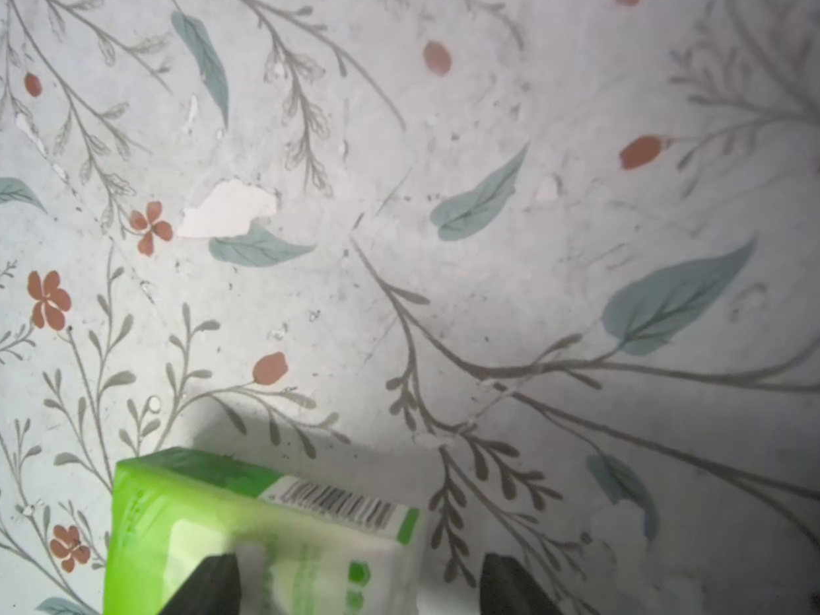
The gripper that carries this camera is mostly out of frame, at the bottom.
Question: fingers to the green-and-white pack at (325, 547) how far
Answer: 1.3 centimeters.

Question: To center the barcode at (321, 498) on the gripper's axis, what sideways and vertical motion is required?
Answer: 1.0 centimeters to the left, 0.6 centimeters up.

